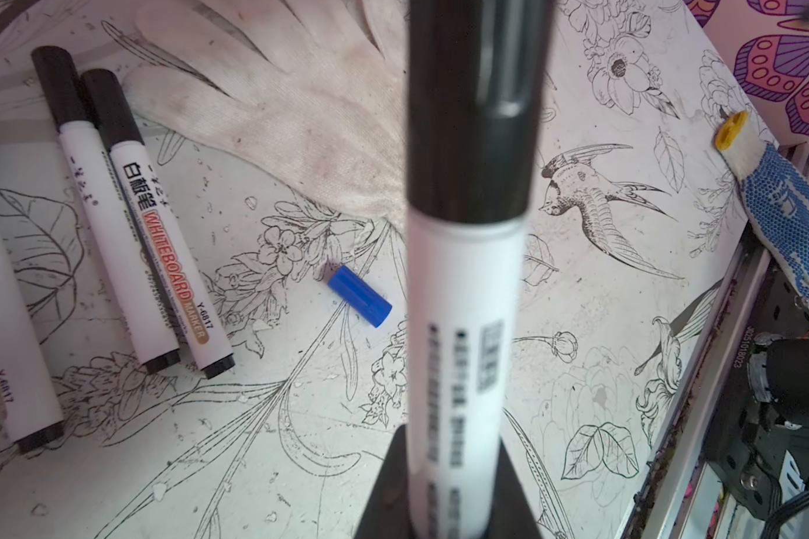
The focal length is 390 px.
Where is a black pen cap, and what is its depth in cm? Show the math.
Position in the image: (117, 126)
Edge pixels: (96, 69), (123, 142)
Span in pixels = √((123 - 96)² + (142 - 69)²) = 78 px
True span ≈ 3.5 cm
Depth = focal length · true span / span in pixels = 390 · 3.5 / 78 = 17.5 cm
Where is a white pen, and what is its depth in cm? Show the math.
Position in the image: (133, 280)
Edge pixels: (47, 46), (164, 367)
Span in pixels = √((164 - 47)² + (367 - 46)²) = 342 px
True span ≈ 14.1 cm
Depth = focal length · true span / span in pixels = 390 · 14.1 / 342 = 16.1 cm
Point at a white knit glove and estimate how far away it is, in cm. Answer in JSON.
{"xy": [309, 109], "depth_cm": 22.1}
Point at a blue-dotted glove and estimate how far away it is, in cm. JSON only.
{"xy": [781, 199], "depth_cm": 40.4}
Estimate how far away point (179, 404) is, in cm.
17.1
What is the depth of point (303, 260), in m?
0.206
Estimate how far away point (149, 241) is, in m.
0.171
